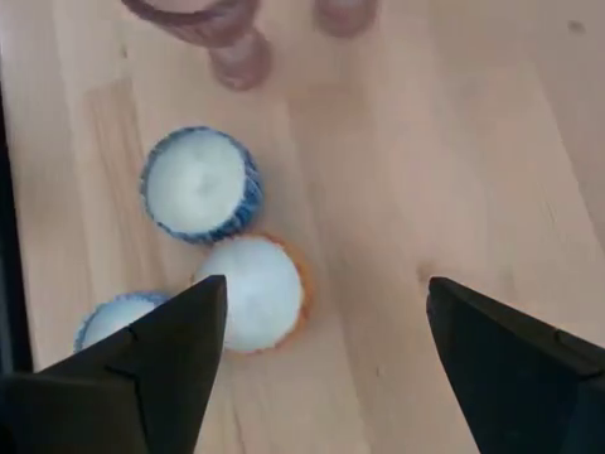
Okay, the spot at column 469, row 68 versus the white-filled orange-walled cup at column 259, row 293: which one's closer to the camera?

the white-filled orange-walled cup at column 259, row 293

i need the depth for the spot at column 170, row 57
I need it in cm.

25.8 cm

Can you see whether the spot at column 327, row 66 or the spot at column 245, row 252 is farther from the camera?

the spot at column 327, row 66

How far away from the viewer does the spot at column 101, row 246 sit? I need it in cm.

24.7 cm

